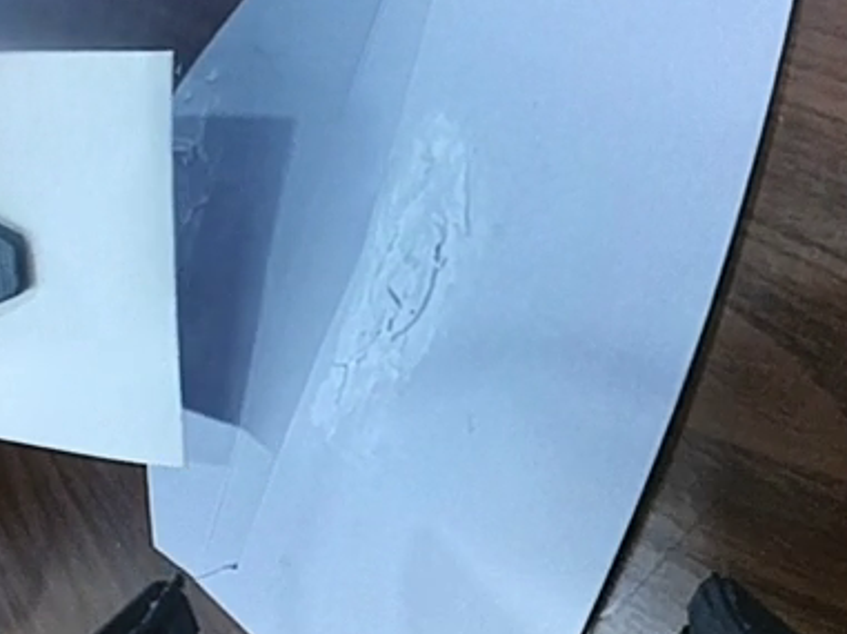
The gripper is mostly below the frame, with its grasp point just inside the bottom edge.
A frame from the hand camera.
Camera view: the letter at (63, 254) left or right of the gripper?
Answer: For the letter at (63, 254), it's left.
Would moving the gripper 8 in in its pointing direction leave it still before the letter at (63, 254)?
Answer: no
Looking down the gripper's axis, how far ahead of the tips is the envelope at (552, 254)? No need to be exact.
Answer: 8 cm in the pointing direction.
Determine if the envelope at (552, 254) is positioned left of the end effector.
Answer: no
